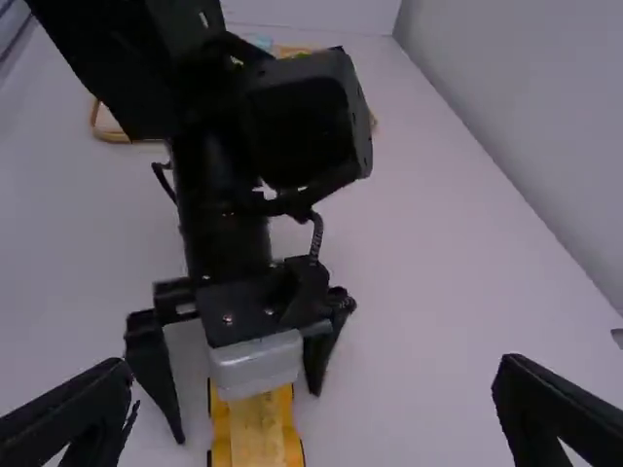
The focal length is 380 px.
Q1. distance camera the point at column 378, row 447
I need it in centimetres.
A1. About 27.5 cm

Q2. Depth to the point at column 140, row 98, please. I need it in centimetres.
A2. About 18.4 cm

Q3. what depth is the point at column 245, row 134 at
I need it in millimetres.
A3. About 196 mm

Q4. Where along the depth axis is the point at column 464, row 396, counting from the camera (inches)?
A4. About 12.2 in

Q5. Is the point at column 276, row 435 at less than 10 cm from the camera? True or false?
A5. False

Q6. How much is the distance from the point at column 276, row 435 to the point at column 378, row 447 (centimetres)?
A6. About 8.6 cm

